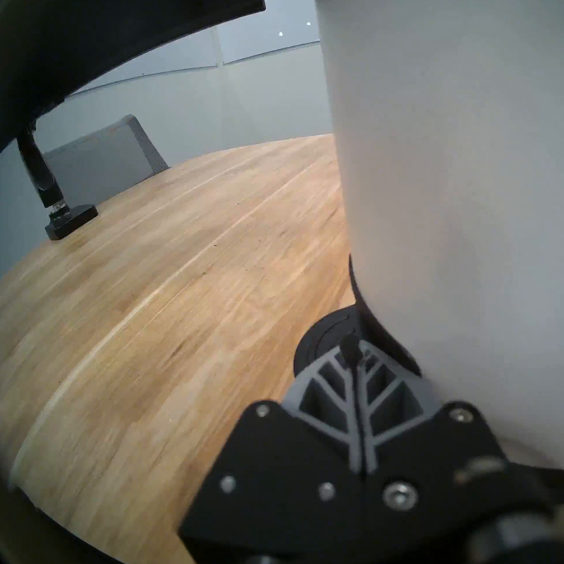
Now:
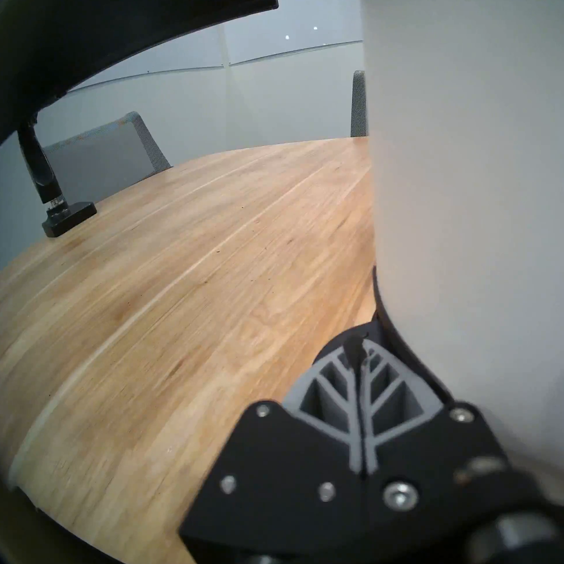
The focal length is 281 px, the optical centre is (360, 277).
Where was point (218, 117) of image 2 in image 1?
[214, 117]
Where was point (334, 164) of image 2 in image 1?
[327, 159]
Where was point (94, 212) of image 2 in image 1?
[95, 214]
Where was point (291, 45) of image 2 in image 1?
[284, 42]
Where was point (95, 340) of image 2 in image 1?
[102, 330]
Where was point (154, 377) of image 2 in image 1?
[158, 358]
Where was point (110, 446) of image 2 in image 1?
[117, 420]
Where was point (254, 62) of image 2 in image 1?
[248, 60]
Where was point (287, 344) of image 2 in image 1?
[278, 324]
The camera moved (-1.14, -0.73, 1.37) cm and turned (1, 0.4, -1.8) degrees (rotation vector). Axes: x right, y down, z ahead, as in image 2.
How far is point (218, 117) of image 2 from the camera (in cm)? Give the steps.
Same point in image 1: (214, 117)
Lens distortion: too large to triangulate
Estimated depth ≈ 241.7 cm
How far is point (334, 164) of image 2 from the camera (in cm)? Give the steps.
Same point in image 1: (327, 159)
Lens distortion: small
With the camera's turn undone = (327, 159) rotated by (-1, -0.4, 1.8) degrees = (329, 164)
Parallax in x = 329 - 334 = -5 px, too small to triangulate
Estimated depth ≈ 50.0 cm
